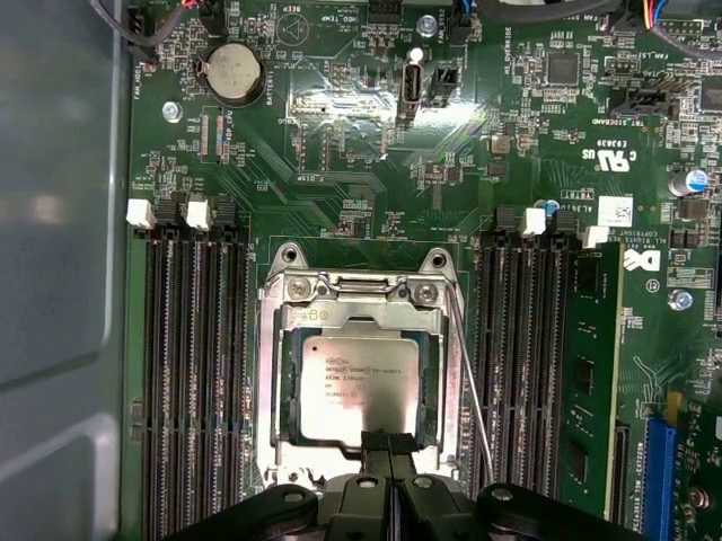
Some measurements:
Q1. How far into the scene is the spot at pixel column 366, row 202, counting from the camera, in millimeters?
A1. Close to 168 millimeters.

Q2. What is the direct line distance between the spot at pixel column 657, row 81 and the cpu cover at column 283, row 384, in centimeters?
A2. My estimate is 18.1 centimeters.

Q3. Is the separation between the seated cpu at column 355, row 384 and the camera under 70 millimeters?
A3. nope

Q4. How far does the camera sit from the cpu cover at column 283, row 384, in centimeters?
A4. Roughly 16.8 centimeters from the viewpoint.

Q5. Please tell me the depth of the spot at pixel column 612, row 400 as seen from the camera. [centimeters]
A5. 13.6 centimeters or so.

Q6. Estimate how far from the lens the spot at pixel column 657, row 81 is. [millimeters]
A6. Estimated at 166 millimeters.

